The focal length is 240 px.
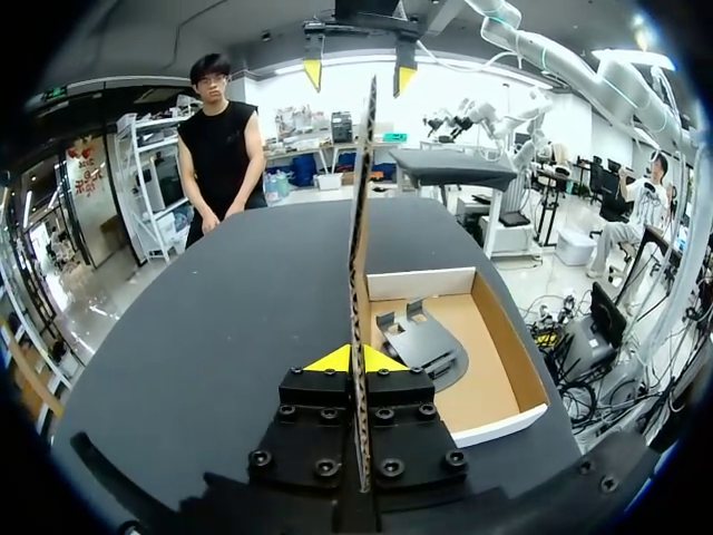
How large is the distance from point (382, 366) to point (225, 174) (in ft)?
3.945

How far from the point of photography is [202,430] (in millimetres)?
142

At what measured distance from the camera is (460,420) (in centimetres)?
14.9

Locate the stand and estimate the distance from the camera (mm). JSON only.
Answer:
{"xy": [420, 344], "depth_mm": 205}

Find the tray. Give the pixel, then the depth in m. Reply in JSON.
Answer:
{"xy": [490, 336], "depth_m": 0.204}

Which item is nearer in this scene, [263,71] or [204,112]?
[204,112]

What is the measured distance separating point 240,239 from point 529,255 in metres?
2.160

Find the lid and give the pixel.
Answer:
(361, 222)

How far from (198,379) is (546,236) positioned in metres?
2.568

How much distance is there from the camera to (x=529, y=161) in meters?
1.338

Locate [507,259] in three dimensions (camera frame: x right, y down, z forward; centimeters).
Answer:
(123.8, -2.3, 168.1)

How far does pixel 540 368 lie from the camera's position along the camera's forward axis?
17.1 cm

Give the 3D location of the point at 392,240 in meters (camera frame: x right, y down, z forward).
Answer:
(0.063, -0.040, 0.433)

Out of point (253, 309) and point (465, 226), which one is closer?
point (253, 309)

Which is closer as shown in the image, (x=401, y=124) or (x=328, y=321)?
(x=328, y=321)

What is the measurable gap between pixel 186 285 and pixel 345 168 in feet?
13.858

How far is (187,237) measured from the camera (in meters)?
0.925

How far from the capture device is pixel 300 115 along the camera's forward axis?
13.262 feet

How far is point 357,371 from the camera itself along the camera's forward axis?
88mm

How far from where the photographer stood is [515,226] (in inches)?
58.03
